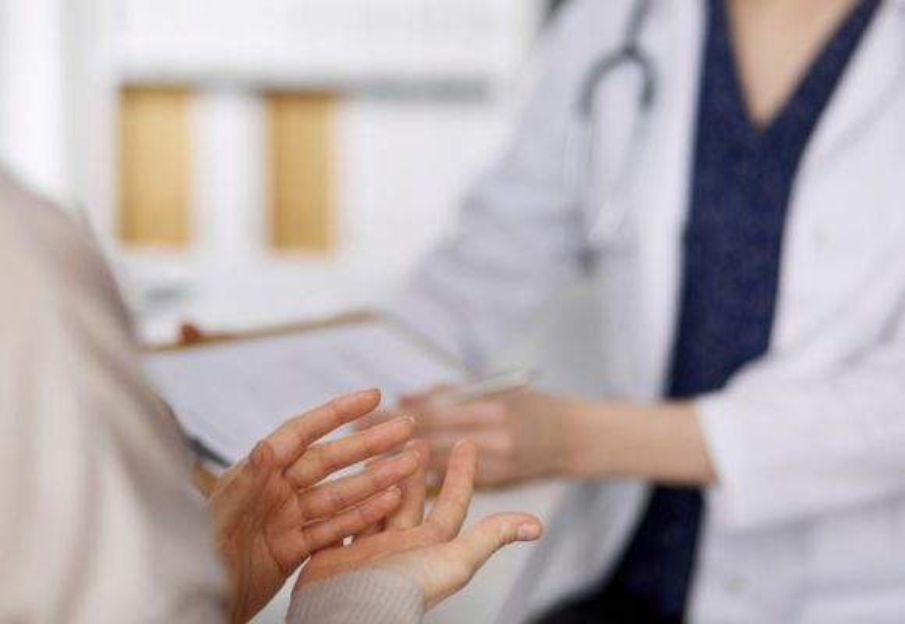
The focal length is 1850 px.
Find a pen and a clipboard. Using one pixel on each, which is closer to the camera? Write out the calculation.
Pen: pixel (486, 387), depth ≈ 161.2 cm
Clipboard: pixel (289, 376), depth ≈ 139.9 cm
Comparison: 139.9 < 161.2
Answer: clipboard
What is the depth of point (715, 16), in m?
1.91
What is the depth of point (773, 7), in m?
1.90
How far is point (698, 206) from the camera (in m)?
1.85
